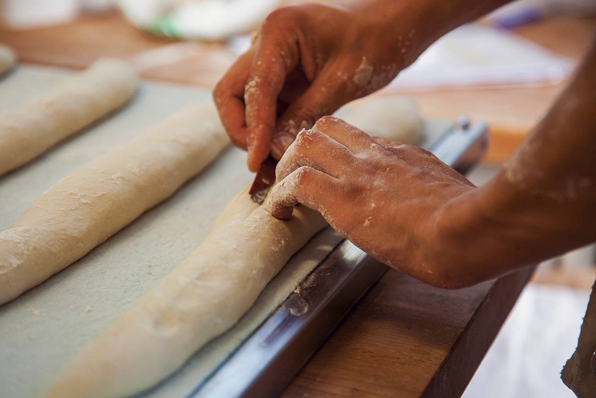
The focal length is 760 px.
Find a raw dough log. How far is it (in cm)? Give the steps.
Pixel: (388, 118)
Endpoints: (337, 114), (423, 125)
Size in the image = √((423 - 337)² + (125 - 114)²) = 87 px
True size ≈ 6.8 cm
Distance from the camera = focal length × true size / size in the image = 760 × 6.8 / 87 = 59.4 cm
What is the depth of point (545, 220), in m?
0.352
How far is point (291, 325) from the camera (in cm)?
41.4
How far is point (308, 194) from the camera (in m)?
0.424
